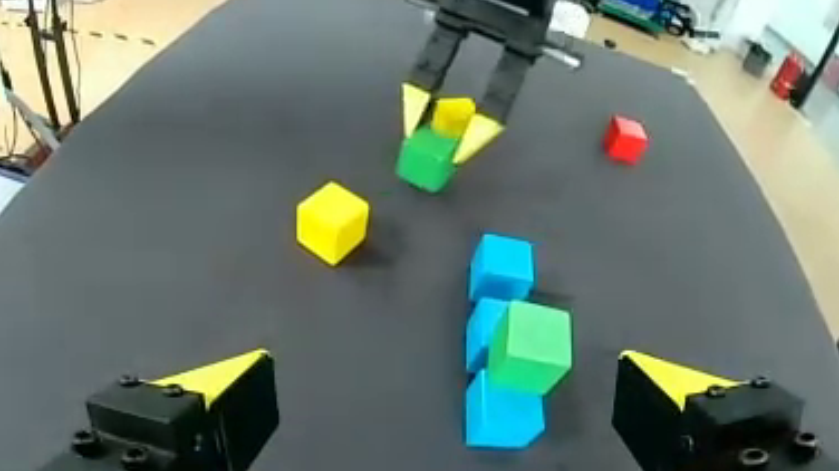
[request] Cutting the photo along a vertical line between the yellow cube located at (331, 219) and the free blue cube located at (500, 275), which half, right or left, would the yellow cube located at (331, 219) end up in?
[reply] left
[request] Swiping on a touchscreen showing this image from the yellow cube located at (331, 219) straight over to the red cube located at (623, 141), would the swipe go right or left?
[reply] right
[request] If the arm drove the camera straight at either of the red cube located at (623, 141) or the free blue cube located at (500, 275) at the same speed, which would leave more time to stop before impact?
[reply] the red cube
